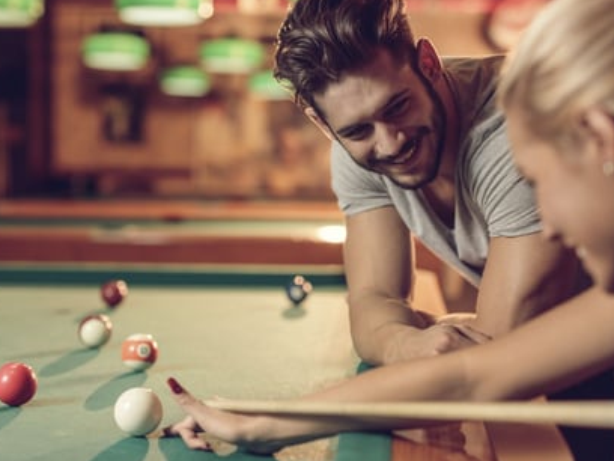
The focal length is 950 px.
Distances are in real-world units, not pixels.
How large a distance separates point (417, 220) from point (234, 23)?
8267 millimetres

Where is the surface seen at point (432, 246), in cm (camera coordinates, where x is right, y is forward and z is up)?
(28, 216, -4)

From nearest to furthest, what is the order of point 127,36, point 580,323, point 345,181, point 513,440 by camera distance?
point 580,323, point 345,181, point 513,440, point 127,36

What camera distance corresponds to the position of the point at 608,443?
7.74 ft

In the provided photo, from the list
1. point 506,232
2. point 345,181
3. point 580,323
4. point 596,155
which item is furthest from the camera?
point 345,181

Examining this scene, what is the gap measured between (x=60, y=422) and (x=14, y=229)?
11.1ft

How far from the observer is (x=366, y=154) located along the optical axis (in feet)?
6.11

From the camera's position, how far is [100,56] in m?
6.57

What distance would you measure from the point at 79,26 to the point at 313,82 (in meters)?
8.73

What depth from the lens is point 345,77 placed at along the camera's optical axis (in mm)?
1811

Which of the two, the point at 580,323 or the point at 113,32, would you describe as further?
the point at 113,32

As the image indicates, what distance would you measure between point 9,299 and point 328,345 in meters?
1.22

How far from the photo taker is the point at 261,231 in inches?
184

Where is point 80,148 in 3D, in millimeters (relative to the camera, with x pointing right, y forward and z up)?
(-2447, 10252, 886)

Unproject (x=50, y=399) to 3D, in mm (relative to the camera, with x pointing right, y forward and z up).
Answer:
(-448, 1648, -296)

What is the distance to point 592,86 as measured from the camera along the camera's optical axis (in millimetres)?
1033

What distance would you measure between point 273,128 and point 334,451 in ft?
29.5

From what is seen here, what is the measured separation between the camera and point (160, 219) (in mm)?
5589

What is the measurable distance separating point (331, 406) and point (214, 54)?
18.0ft

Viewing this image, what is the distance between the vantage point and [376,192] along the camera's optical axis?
213 cm

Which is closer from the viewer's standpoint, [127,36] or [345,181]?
[345,181]

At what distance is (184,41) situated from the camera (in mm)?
10119
